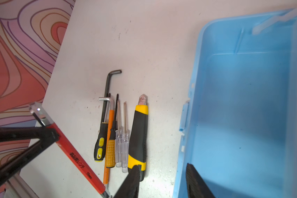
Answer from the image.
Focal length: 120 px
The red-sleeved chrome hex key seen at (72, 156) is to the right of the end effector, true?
Nope
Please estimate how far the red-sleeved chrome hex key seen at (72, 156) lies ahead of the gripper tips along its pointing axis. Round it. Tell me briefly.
2 inches or so.
